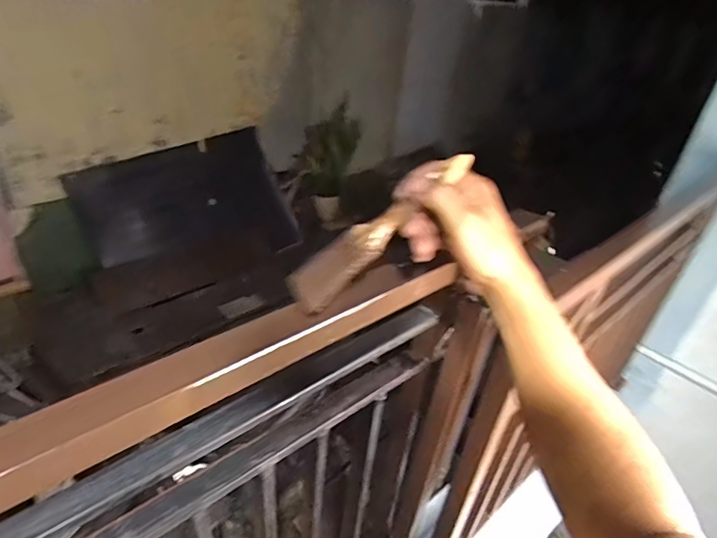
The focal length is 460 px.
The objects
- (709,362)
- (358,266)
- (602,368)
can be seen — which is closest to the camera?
(358,266)

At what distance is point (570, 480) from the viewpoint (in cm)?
36.5

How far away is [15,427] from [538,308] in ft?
1.412

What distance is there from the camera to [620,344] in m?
1.492

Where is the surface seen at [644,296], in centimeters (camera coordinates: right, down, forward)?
(86.1, 8.2, 137.8)

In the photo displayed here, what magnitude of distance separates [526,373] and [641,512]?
0.400 feet

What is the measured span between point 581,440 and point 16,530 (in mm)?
460

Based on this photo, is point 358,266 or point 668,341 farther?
point 668,341

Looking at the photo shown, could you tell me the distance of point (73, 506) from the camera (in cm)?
39.6

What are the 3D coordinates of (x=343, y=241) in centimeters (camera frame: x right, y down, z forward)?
(-1.3, -2.4, 40.2)

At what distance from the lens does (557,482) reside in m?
0.373

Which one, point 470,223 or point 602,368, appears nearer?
point 470,223

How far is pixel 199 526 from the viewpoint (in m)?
1.643

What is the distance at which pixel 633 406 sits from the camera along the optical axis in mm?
1639

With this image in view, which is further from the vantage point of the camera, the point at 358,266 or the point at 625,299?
the point at 625,299

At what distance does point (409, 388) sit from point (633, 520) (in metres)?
0.506

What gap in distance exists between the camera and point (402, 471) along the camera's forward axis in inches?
35.28

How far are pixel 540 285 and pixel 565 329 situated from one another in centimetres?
4.0

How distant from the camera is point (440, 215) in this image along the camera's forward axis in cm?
37.0

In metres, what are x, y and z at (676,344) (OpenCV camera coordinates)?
(0.990, 0.236, 1.424)

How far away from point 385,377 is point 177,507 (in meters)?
0.307

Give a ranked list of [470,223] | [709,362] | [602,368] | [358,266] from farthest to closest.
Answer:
[602,368] > [709,362] > [358,266] > [470,223]

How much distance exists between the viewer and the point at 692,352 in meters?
1.413
